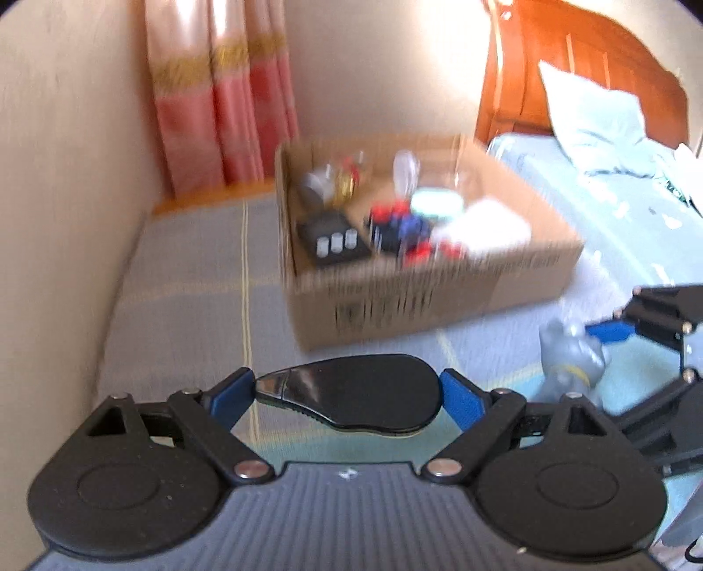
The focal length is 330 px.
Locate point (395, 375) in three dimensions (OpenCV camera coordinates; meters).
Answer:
(0.021, 0.035, 0.138)

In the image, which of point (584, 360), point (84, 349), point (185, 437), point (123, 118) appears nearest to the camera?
point (185, 437)

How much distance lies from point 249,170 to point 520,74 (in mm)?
942

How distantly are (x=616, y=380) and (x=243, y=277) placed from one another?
37.0cm

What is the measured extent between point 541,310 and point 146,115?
0.58m

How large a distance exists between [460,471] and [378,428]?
69 millimetres

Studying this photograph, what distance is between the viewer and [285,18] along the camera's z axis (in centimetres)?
70.5

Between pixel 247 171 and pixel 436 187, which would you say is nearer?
pixel 436 187

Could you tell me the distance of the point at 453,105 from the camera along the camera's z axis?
3.365 ft

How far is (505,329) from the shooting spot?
0.26 metres

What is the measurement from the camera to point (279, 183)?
0.943 ft

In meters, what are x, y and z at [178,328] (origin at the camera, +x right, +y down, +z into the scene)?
(-0.146, 0.028, 0.256)

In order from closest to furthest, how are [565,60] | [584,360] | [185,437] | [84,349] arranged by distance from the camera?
[185,437], [584,360], [84,349], [565,60]

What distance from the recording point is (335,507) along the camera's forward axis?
0.05m

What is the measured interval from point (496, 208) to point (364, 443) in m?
0.24

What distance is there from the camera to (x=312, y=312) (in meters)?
0.21

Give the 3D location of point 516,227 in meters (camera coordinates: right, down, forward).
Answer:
(0.154, -0.062, 0.268)

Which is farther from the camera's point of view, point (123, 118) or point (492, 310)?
point (123, 118)

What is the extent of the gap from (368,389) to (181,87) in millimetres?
481

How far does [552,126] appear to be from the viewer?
87.4 cm

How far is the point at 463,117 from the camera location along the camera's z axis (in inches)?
42.03

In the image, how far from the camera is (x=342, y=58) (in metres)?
0.84

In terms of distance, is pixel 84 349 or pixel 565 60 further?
pixel 565 60
